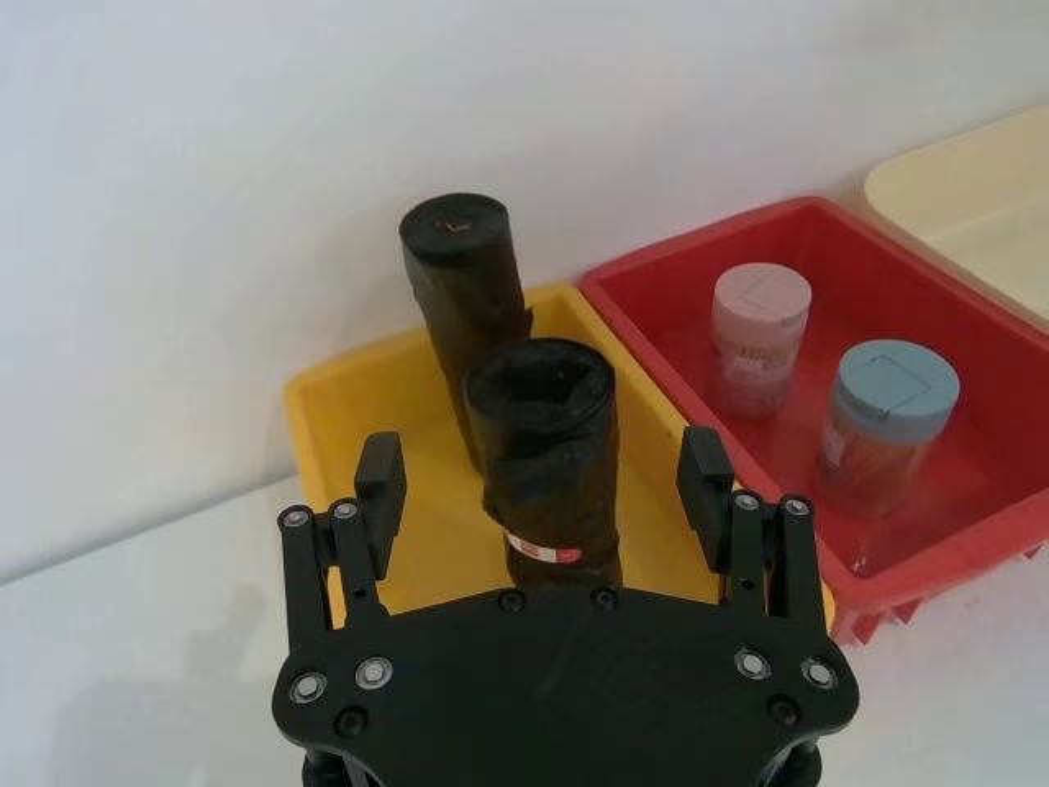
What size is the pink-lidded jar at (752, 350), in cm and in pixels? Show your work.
Actual size ≈ 8.9 cm
Opposite edges: (742, 414), (767, 264)
Size in pixels = √((767 − 742)² + (414 − 264)²) = 152 px
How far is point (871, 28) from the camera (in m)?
0.374
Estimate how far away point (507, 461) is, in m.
0.205
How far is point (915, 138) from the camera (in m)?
0.442
